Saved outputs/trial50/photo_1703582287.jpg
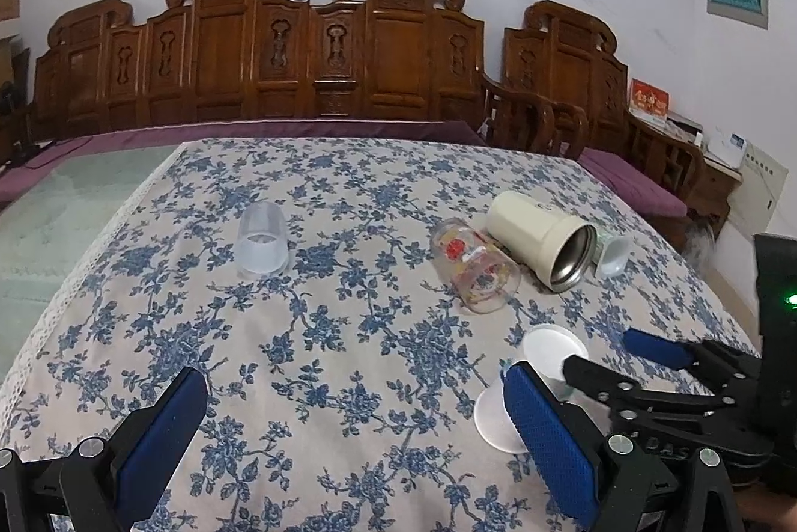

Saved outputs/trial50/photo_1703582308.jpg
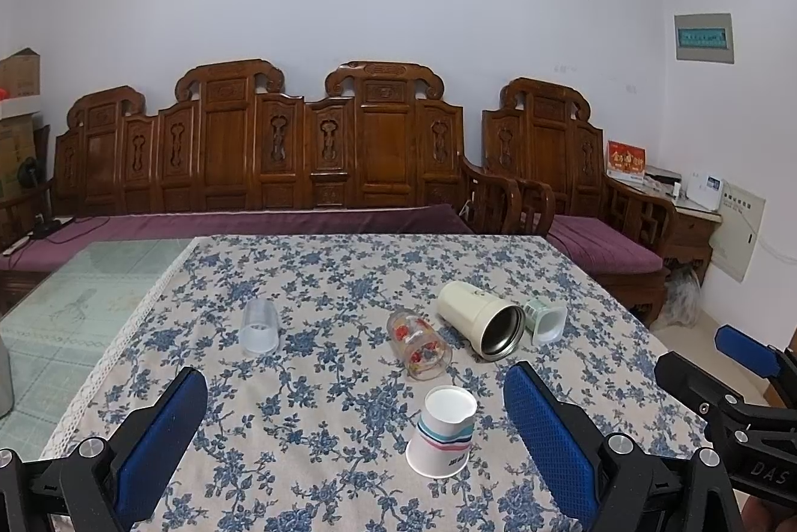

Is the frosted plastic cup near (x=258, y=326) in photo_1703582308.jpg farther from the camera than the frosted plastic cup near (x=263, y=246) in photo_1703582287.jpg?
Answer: Yes.
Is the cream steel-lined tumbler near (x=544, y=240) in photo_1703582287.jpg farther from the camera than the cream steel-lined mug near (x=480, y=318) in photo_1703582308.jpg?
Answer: No.
